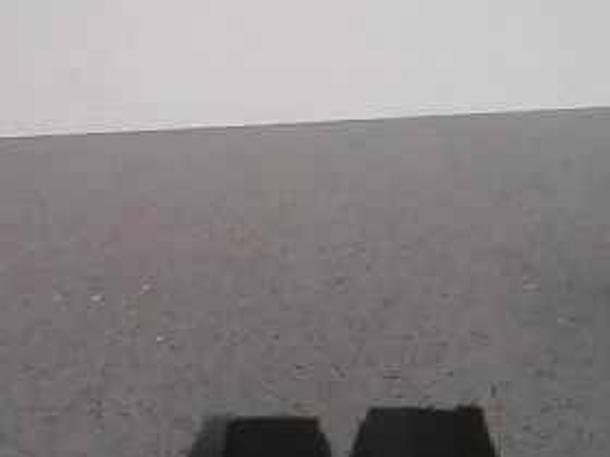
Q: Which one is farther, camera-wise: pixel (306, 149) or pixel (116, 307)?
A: pixel (306, 149)
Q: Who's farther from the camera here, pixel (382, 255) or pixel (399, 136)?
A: pixel (399, 136)
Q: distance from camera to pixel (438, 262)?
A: 0.488 metres
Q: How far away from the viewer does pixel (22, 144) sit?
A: 0.698 metres
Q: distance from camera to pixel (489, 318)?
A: 0.433 metres
